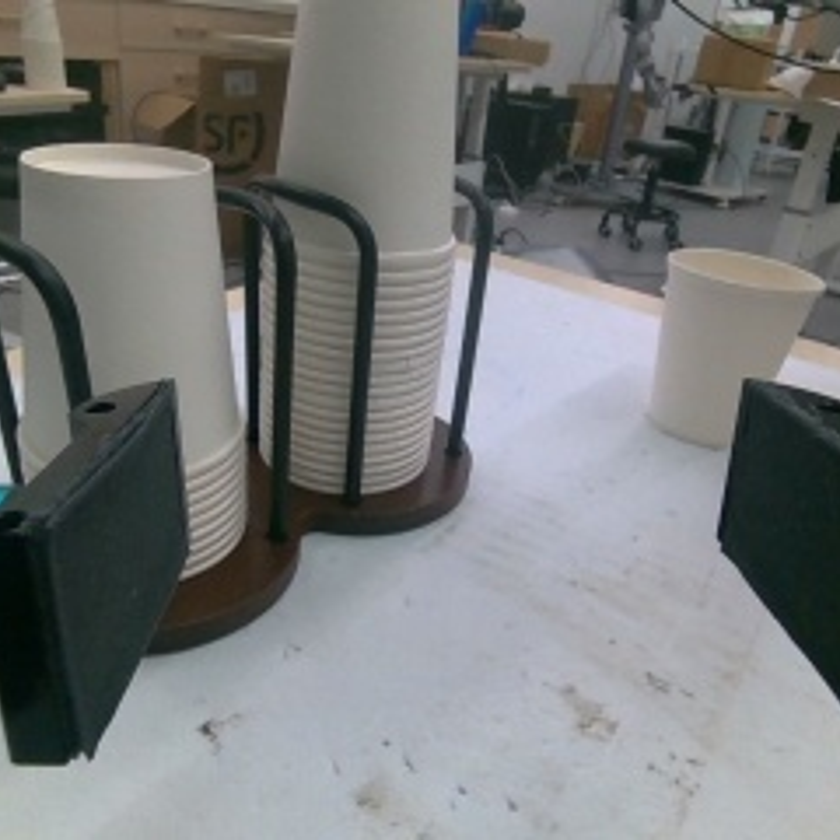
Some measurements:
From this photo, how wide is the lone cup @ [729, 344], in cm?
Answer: I'd put it at 5.9 cm.
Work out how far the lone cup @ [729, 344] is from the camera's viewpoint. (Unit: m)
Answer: 0.374 m.
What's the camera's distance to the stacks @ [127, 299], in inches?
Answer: 8.3 in.
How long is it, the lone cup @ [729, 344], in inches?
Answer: Best guess, 4.4 in.
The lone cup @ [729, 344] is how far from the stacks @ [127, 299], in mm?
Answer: Just about 291 mm.
